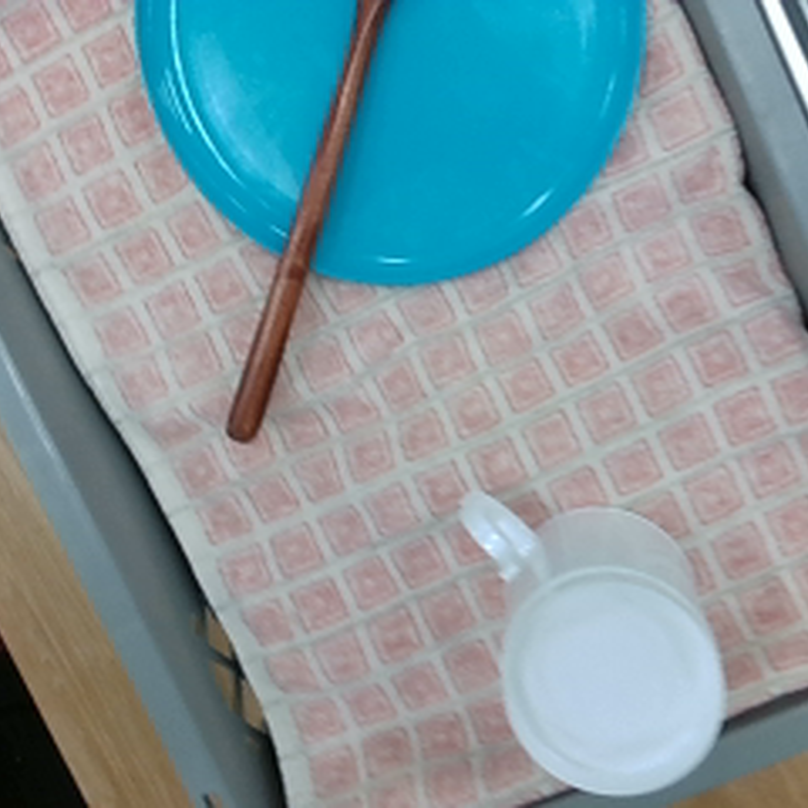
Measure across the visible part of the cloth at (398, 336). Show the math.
Actual size ≈ 24.7 cm
Edge pixels: (136, 453), (739, 186)
Size in pixels = √((739 - 136)² + (453 - 186)²) = 659 px
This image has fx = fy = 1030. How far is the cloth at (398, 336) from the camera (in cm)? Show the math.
Distance = focal length · actual size / size in pixels = 1030 · 24.7 / 659 = 38.6 cm
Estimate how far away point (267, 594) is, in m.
0.40
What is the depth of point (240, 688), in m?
0.42
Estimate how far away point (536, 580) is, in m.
0.32
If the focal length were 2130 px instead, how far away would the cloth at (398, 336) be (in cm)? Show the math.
Distance = focal length · actual size / size in pixels = 2130 · 24.7 / 659 = 79.8 cm
